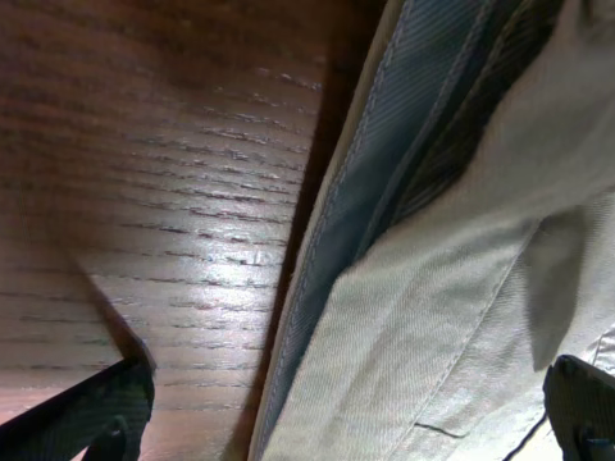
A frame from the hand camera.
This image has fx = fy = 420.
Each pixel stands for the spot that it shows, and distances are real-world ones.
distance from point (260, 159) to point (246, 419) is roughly 3.2 inches
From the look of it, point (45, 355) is 3.6 inches from the camera.
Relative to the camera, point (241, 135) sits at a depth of 2.9 inches.
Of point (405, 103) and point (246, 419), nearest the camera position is point (405, 103).
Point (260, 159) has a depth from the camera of 3.1 inches.
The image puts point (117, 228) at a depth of 3.1 inches.
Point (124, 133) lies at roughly 2.8 inches from the camera.
